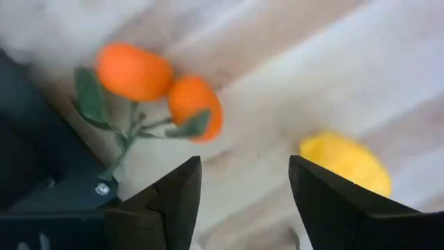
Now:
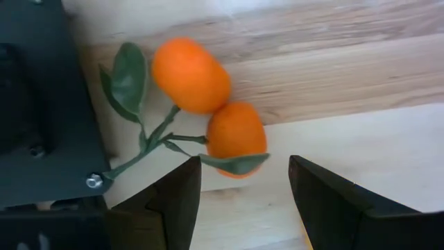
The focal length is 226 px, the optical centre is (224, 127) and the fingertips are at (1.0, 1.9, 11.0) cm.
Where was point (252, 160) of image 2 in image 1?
[204, 114]
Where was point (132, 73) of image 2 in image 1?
[91, 93]
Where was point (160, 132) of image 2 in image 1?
[131, 128]
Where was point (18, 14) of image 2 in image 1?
out of view
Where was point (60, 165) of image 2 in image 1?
[72, 186]
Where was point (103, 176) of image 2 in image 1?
[106, 182]
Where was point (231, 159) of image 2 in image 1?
[189, 122]
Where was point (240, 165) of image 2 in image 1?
[199, 124]
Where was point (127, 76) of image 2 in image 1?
[88, 96]
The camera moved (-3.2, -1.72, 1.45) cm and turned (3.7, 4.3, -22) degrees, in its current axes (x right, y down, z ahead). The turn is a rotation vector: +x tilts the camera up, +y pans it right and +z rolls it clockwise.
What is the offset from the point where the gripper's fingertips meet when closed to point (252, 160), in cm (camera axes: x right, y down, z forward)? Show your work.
Same point in image 1: (204, 114)
Lens distortion: small
With the camera's turn undone = (204, 114) rotated by (-3.7, -4.3, 22) degrees = (191, 118)
Parallax in x = 191 - 252 = -61 px
Pixels from centre = 191 - 224 = -33 px
Depth = (focal length * move right - pixels from centre * move ahead) / parallax = (226 * (-3.2) - (-33) * 1.45) / (-61) = (-723.2 - (-47.85)) / (-61) = -675.35 / (-61) = 11.1 cm
Right of the camera = (x - centre x) * depth / focal length = (252 - 224) * 11.1 / 226 = 1.4 cm
Down from the camera = (y - centre y) * depth / focal length = (160 - 127) * 11.1 / 226 = 1.6 cm
Offset = (right, down, depth) - fingertips = (1.4, 1.6, 11.1) - (1.0, 1.9, 11.0) = (0.4, -0.3, 0.1) cm
Between the fingers? yes
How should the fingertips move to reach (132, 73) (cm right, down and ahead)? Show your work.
Same point in image 1: (91, 93)
Lens distortion: small
With the camera's turn undone = (91, 93) rotated by (-3.7, -4.3, 22) degrees = (91, 54)
Parallax in x = 91 - 132 = -41 px
Pixels from centre = 91 - 224 = -133 px
Depth = (focal length * move right - pixels from centre * move ahead) / parallax = (226 * (-3.2) - (-133) * 1.45) / (-41) = (-723.2 - (-192.85)) / (-41) = -530.35 / (-41) = 12.9 cm
Right of the camera = (x - centre x) * depth / focal length = (132 - 224) * 12.9 / 226 = -5.3 cm
Down from the camera = (y - centre y) * depth / focal length = (73 - 127) * 12.9 / 226 = -3.1 cm
Offset = (right, down, depth) - fingertips = (-5.3, -3.1, 12.9) - (1.0, 1.9, 11.0) = (-6.3, -5.0, 1.9) cm
Between the fingers? no
